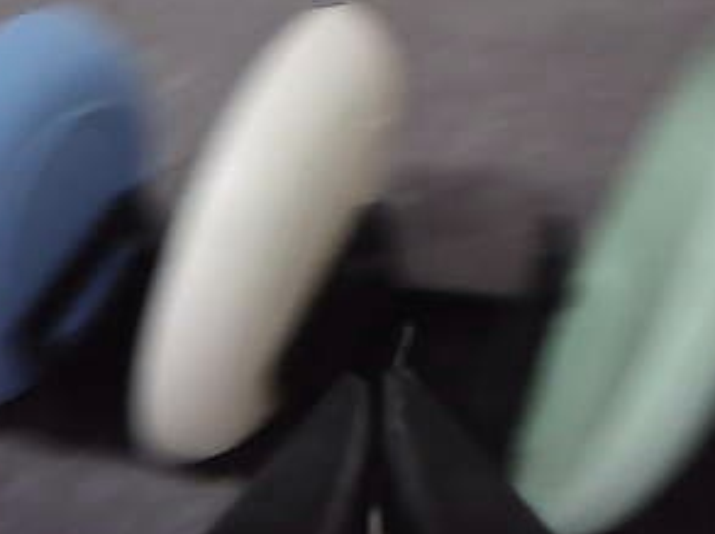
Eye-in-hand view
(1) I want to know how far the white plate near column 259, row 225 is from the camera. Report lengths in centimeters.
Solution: It's 37.5 cm away.
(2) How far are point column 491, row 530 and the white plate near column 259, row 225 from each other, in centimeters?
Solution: approx 28.8 cm
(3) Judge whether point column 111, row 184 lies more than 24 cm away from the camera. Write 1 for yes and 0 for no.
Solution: 1
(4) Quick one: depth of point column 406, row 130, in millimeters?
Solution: Approximately 664 mm.
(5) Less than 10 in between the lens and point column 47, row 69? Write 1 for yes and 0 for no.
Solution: 0
